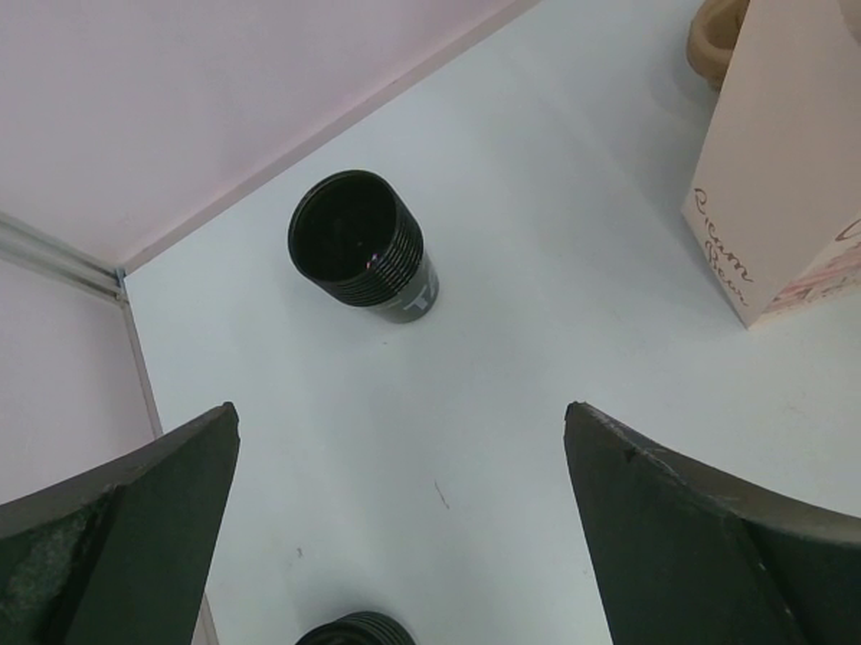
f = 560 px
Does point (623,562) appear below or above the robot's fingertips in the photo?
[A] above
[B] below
[B]
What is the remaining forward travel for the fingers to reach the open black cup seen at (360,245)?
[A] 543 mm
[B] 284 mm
[B]
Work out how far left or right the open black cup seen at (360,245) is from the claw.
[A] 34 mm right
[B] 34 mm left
[B]
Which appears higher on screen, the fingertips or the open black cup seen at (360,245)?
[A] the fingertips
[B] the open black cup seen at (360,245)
[B]
